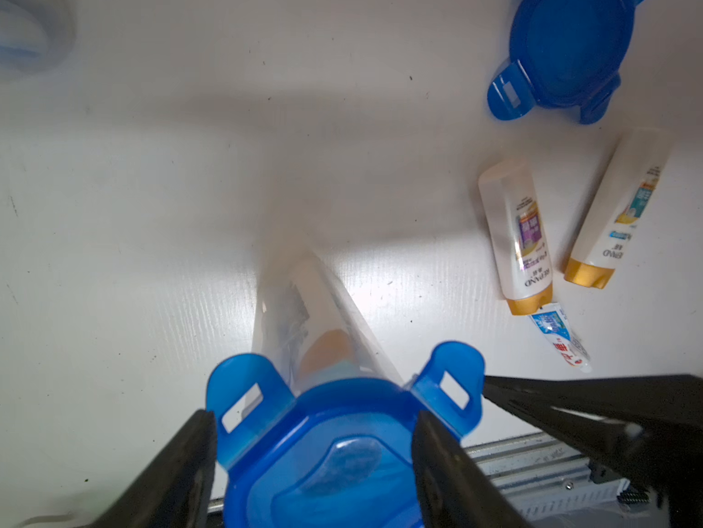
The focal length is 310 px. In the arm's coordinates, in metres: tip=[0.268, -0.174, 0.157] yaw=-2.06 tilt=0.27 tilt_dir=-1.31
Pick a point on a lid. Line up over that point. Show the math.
Lid: pixel (333, 445)
Spot straight below the gripper: (315, 426)
Gap right in the image ≈ 0.006 m
Gap up in the image ≈ -0.008 m
Image right, in the arm's axes = (cos(yaw), sin(yaw)) = (cos(-2.06), sin(-2.06)) = (-0.470, -0.883)
Image up, in the arm's axes = (-sin(yaw), cos(yaw)) = (0.883, -0.470)
Move = gap right · image right + gap up · image up = 0.006 · (-0.470, -0.883) + (-0.008) · (0.883, -0.470) = (-0.010, -0.002) m
Target = tip + move = (0.268, -0.174) + (-0.010, -0.002) = (0.258, -0.176) m
Length of the move = √((-0.010)² + (-0.002)²) = 0.010 m
Lined up before the move (within 0.02 m)? 0.010 < 0.02, so yes
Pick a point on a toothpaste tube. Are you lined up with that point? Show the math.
Toothpaste tube: pixel (560, 341)
Spot straight below the gripper: (315, 426)
Gap right in the image ≈ 0.252 m
Gap up in the image ≈ -0.078 m, ignoring height (the point only appears above the landing spot because of the viewpoint)
Image right, in the arm's axes = (cos(yaw), sin(yaw)) = (cos(-2.06), sin(-2.06)) = (-0.470, -0.883)
Image up, in the arm's axes = (-sin(yaw), cos(yaw)) = (0.883, -0.470)
Move = gap right · image right + gap up · image up = 0.252 · (-0.470, -0.883) + (-0.078) · (0.883, -0.470) = (-0.187, -0.186) m
Target = tip + move = (0.268, -0.174) + (-0.187, -0.186) = (0.081, -0.360) m
Length of the move = √((-0.187)² + (-0.186)²) = 0.264 m
Lined up (within 0.02 m)? 0.264 ≥ 0.02, so no
